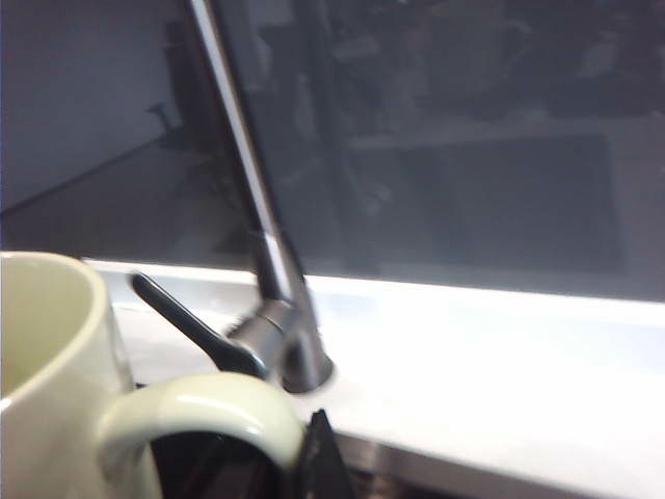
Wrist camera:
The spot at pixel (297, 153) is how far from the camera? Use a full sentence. The spot at pixel (297, 153) has a depth from the camera of 16 inches.
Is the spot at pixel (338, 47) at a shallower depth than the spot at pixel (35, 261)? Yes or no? no
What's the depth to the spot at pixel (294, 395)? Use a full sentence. The spot at pixel (294, 395) has a depth from the camera of 16 inches.
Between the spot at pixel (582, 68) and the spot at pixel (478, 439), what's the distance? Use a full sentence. Measured point to point, the spot at pixel (582, 68) and the spot at pixel (478, 439) are 10 inches apart.
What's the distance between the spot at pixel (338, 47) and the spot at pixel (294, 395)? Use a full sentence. Between the spot at pixel (338, 47) and the spot at pixel (294, 395), the distance is 11 inches.
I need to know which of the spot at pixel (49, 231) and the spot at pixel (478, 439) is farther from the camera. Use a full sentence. In terms of distance to the camera, between the spot at pixel (49, 231) and the spot at pixel (478, 439) the larger belongs to the spot at pixel (49, 231).
